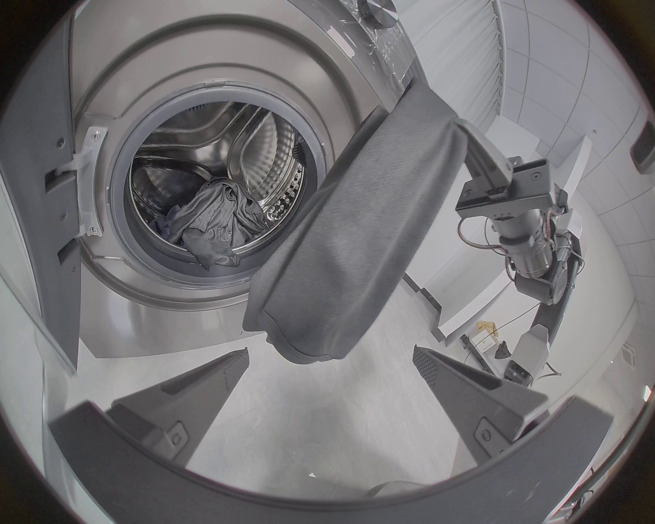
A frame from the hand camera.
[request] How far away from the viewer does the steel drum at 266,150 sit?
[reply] 0.459 meters
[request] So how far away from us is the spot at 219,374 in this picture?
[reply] 0.064 meters
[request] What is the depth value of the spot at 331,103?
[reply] 0.187 meters
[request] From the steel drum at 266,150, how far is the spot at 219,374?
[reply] 0.565 meters
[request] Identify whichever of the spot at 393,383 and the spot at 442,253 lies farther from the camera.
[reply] The spot at 442,253
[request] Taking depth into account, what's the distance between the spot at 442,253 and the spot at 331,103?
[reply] 2.408 meters
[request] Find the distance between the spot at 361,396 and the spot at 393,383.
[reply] 0.265 meters
